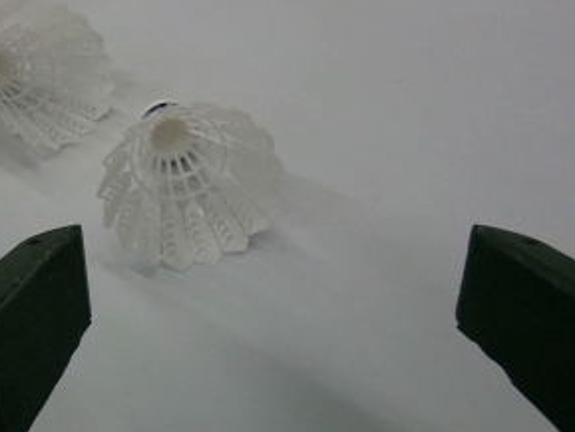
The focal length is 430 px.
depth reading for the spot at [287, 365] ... 14.1 centimetres
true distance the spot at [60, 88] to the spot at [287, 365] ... 18.6 centimetres
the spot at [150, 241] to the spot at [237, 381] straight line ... 6.6 centimetres
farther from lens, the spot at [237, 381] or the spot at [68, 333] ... the spot at [237, 381]
